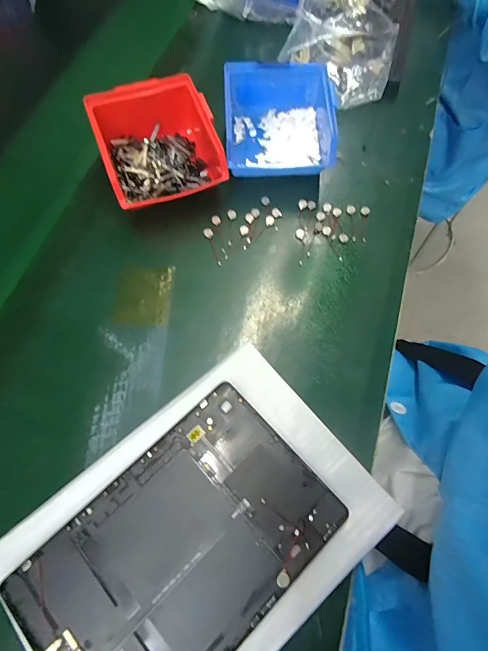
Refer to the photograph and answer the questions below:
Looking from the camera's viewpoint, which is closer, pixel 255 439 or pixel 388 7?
pixel 255 439

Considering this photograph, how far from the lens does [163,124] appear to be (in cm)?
44.1

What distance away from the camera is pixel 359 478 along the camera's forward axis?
1.005ft

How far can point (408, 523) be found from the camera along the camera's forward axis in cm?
33.1

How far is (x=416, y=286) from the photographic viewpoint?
4.126 ft

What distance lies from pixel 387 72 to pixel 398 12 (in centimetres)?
13.7

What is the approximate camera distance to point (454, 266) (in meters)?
1.235

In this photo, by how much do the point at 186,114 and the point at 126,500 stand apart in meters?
0.433

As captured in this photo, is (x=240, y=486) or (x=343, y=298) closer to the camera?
(x=240, y=486)

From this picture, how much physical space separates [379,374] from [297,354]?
82 mm

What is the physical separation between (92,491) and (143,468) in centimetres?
4.4

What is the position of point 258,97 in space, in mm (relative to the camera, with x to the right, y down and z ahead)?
(19, -287, 453)

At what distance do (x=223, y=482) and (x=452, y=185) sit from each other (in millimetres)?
905

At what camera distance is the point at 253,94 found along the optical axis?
1.468 feet

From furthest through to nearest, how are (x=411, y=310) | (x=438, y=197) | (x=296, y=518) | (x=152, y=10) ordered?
(x=411, y=310) > (x=438, y=197) > (x=152, y=10) > (x=296, y=518)

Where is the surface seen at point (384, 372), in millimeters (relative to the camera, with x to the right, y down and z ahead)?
(138, 46, 347)

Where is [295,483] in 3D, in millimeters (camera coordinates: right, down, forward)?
(45, 137, 306)

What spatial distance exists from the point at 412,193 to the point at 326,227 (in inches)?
4.86

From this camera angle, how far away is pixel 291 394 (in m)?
0.336

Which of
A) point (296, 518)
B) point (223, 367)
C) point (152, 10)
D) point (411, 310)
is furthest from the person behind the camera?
point (411, 310)

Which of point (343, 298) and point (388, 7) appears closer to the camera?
point (343, 298)

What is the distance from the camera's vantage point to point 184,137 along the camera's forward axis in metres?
0.450

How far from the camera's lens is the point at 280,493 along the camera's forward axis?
0.303 meters
